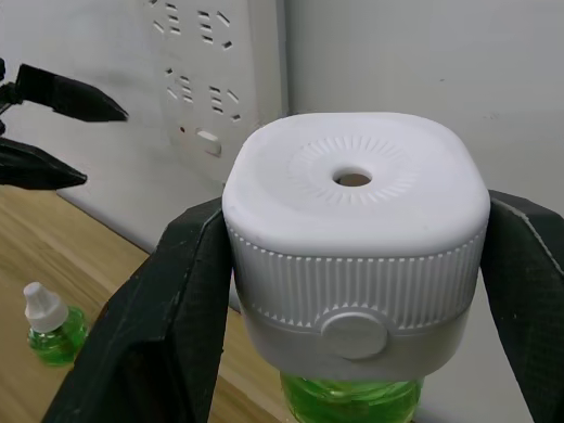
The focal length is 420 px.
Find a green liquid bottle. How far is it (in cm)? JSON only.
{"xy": [349, 398], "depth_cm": 9.5}
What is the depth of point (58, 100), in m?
0.26
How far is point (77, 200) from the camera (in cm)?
53.2
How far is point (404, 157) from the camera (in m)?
0.10
